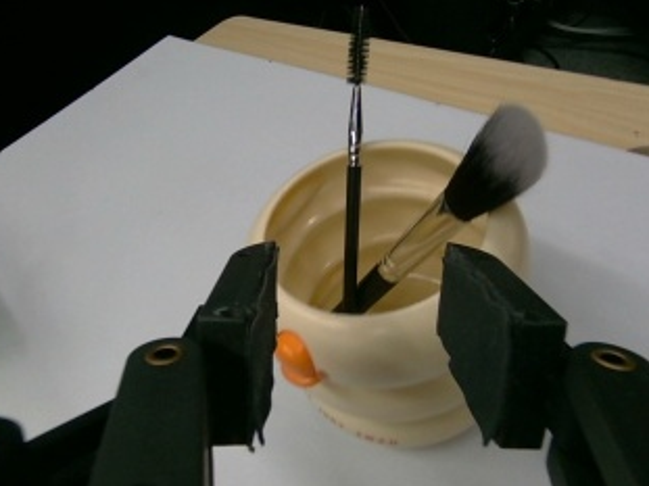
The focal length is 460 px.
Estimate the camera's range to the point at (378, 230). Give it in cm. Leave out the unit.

21.6

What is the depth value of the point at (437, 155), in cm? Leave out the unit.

17.3

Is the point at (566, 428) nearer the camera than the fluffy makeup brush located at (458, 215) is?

Yes

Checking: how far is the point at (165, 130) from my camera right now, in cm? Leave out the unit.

43.3

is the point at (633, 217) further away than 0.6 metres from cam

No

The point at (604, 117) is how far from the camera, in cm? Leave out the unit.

32.8

